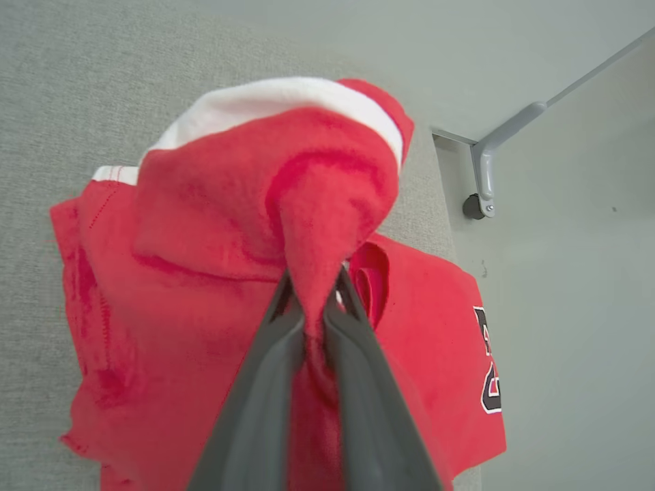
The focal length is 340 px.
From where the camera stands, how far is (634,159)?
63.18 inches

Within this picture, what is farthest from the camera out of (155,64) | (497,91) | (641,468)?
(641,468)

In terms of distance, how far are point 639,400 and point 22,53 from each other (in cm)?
154.7

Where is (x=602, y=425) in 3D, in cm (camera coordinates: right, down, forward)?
(71.8, 47.2, 90.3)

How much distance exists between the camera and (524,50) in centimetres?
65.0

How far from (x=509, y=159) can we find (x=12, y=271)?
1268mm

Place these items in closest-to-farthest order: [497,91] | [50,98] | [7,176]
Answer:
[7,176] → [50,98] → [497,91]

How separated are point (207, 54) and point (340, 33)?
0.412m

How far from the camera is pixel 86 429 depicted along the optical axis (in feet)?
0.500

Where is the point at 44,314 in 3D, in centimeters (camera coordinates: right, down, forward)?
(-15.0, 3.7, 16.4)

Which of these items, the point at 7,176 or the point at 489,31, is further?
the point at 489,31

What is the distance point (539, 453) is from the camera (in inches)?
30.57

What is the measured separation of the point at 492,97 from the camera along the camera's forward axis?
767 millimetres

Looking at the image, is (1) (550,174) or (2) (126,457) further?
(1) (550,174)

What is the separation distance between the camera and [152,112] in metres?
0.227

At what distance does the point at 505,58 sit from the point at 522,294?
633mm

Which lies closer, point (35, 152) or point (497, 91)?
point (35, 152)

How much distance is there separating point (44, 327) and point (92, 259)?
0.049m

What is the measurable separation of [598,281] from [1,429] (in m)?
1.483

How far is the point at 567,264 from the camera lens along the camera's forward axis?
3.705 feet

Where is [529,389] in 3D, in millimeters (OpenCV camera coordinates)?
(492, 350, 846)

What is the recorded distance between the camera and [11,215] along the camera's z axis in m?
0.168

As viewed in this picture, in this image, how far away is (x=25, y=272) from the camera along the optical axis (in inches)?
6.47
